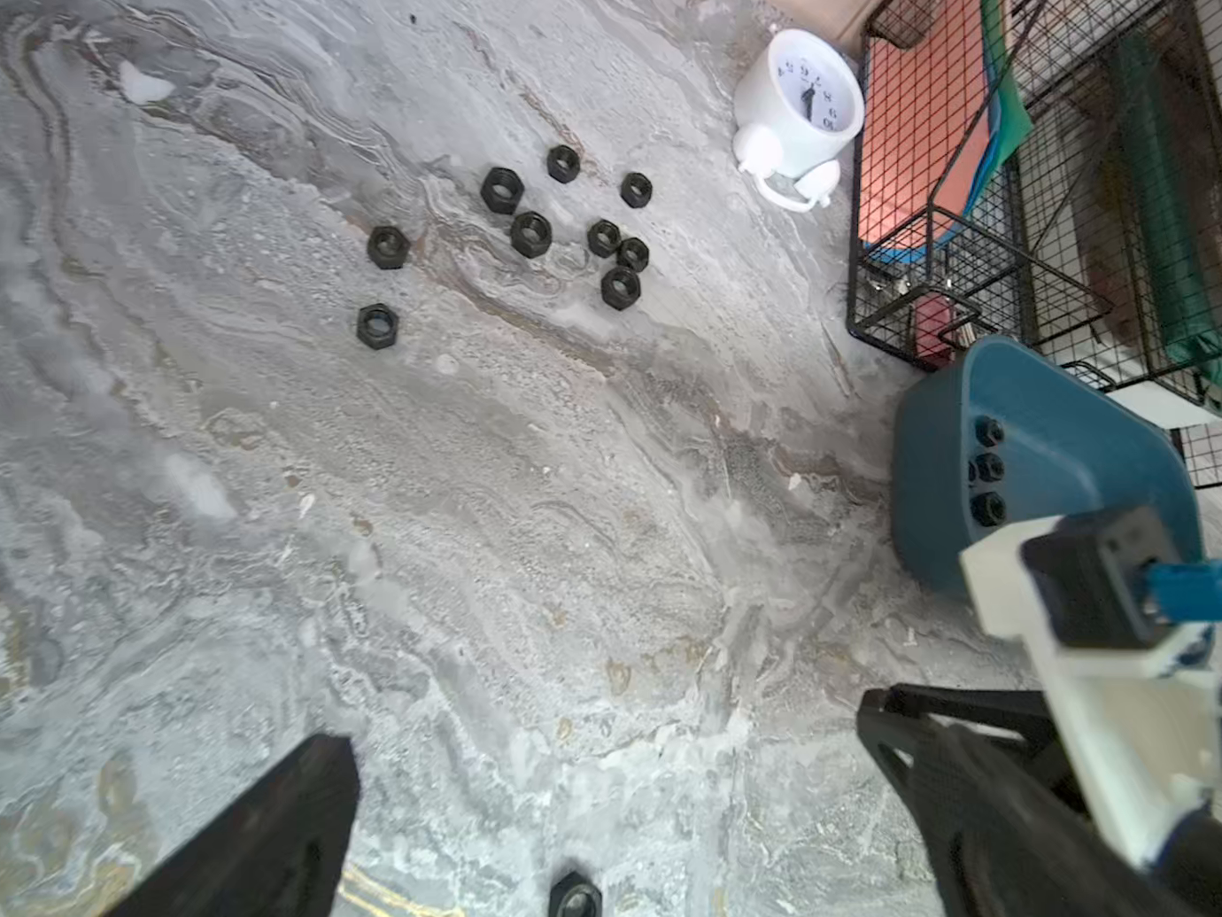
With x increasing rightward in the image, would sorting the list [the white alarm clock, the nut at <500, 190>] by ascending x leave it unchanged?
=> no
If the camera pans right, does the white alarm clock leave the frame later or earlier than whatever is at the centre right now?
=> later
